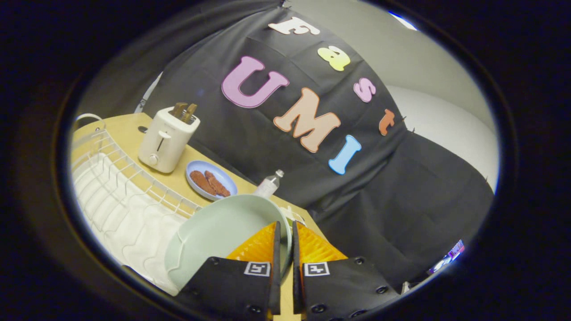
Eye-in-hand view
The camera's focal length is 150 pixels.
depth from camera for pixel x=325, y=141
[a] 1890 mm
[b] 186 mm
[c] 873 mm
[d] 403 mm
c
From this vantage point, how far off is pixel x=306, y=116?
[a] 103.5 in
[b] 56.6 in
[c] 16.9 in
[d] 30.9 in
d
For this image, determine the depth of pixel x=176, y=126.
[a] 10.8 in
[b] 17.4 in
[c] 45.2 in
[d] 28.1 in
a
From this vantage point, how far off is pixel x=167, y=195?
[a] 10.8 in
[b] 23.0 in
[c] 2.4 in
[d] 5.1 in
a
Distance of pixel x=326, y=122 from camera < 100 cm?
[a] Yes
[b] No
a
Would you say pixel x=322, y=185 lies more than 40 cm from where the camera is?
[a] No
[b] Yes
b
